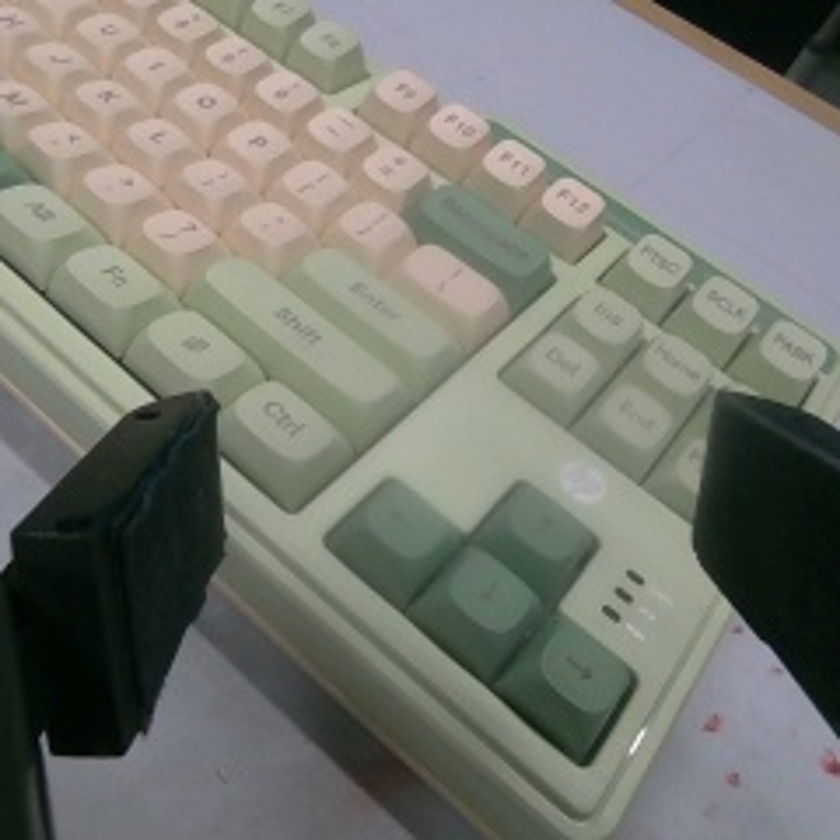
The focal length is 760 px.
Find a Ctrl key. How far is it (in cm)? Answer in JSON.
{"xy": [285, 446], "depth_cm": 13.8}
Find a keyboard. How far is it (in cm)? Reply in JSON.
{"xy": [183, 204], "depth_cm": 17.4}
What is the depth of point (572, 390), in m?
0.163
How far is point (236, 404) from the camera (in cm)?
14.0
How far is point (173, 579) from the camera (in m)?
0.081
